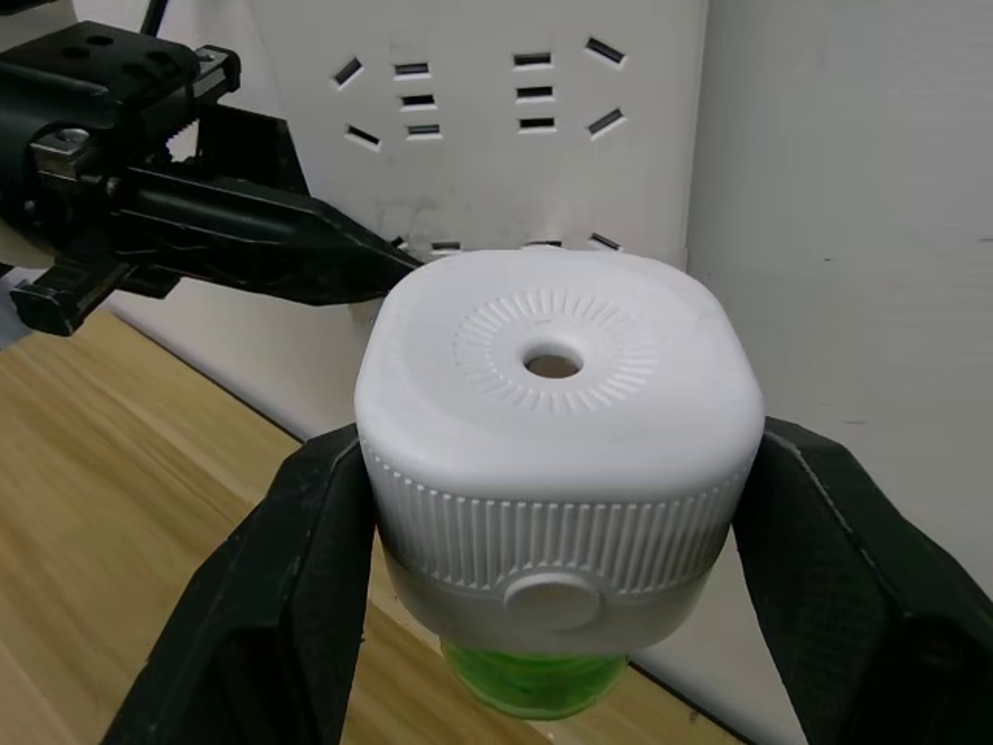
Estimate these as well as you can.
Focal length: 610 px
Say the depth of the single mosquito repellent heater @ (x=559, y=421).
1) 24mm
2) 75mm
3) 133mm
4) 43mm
2
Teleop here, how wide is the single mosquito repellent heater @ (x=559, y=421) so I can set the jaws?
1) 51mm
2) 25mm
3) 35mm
1
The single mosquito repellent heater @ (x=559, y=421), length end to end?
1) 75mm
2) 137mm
1
